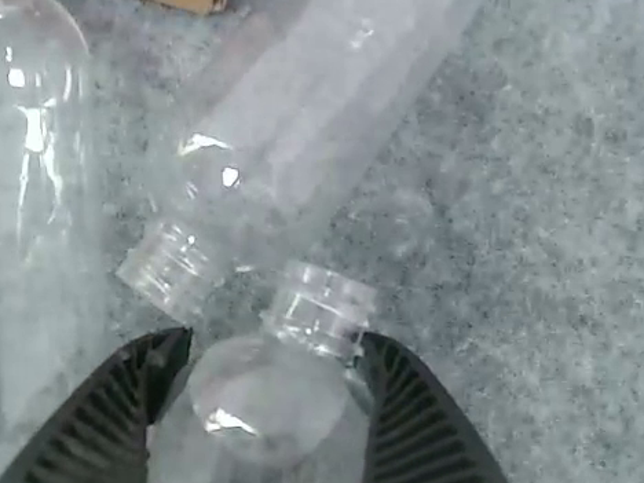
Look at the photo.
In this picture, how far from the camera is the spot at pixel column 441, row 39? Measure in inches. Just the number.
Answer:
6.8
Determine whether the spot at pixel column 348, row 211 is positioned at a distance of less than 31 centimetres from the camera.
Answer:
yes
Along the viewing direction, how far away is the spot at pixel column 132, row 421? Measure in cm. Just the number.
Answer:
10.1
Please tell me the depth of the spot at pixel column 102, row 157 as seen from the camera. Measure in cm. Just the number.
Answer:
14.9
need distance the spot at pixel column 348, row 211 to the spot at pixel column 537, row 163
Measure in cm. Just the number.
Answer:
5.6
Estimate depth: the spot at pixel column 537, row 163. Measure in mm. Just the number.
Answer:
174
